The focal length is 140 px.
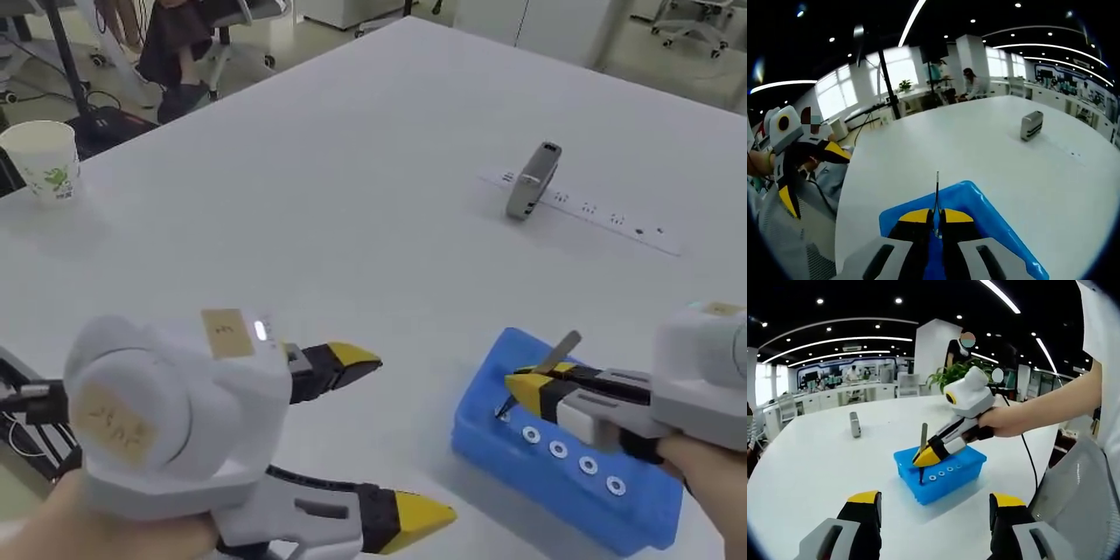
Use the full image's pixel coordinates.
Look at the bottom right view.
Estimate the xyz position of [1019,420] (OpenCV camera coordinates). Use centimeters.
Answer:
(14.8, -0.1, 20.2)

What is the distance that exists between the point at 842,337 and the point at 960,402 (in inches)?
208.83

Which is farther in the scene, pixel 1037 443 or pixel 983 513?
pixel 1037 443

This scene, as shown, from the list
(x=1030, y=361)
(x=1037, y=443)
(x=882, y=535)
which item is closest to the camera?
(x=882, y=535)

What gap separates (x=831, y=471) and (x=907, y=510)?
0.741ft

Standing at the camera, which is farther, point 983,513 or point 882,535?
point 983,513

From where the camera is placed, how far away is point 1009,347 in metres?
1.692

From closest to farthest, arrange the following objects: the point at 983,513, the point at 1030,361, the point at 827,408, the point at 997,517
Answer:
the point at 997,517
the point at 983,513
the point at 827,408
the point at 1030,361

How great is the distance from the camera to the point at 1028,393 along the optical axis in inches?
186.38

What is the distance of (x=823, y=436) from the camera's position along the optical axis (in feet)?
1.400

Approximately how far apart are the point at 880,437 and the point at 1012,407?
418 millimetres

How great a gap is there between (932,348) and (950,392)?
324.4 centimetres

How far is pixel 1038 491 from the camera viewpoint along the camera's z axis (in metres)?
0.223

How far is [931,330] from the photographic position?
291.5cm

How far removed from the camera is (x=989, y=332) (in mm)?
3265

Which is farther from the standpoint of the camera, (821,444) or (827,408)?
(827,408)

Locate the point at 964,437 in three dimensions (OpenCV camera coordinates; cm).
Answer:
(4.9, 2.8, 21.5)

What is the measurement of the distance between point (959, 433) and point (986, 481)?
149 millimetres

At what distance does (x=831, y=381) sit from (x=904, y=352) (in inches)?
120.86

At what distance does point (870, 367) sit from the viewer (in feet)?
15.039

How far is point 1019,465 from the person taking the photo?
31.6 cm

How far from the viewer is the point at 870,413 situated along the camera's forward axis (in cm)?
73.6

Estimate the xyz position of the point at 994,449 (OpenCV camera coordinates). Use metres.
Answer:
(0.200, 0.093, 0.408)
